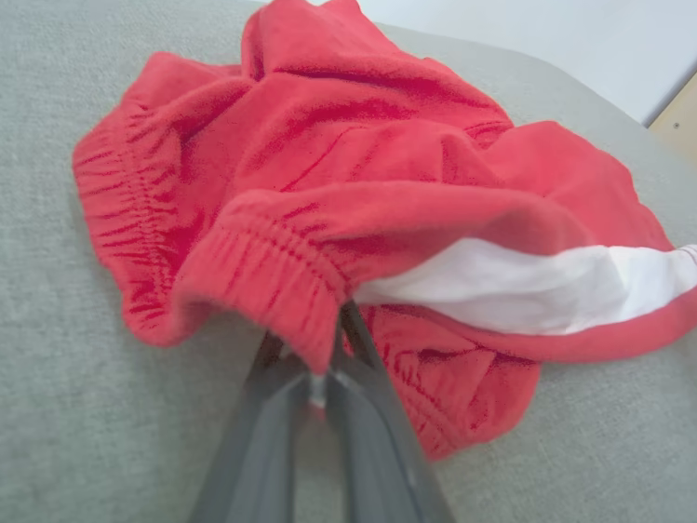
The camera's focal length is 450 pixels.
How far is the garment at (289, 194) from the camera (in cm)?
17.1
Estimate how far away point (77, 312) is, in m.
0.129
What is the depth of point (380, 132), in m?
0.183
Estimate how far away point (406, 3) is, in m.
0.645
